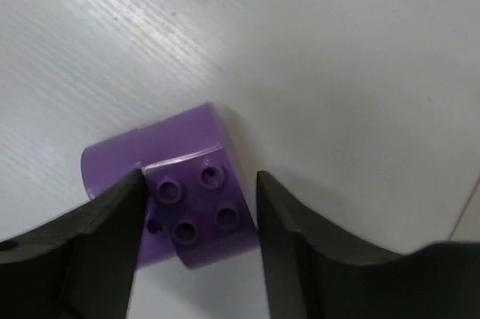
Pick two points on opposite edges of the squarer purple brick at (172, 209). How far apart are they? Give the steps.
Physical size: about 5.8 cm
Edge pixels: (143, 127), (193, 267)
Size in the image = sqrt((193 - 143)^2 + (267 - 127)^2) = 149 px
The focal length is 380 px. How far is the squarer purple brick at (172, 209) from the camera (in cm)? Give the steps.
Depth = focal length * physical size / size in the image = 380 * 5.8 / 149 = 14.8 cm
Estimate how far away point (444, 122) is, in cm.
17.4
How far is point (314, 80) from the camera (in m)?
0.174
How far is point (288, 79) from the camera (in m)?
0.174
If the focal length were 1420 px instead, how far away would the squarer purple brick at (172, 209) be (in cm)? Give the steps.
Depth = focal length * physical size / size in the image = 1420 * 5.8 / 149 = 55.3 cm
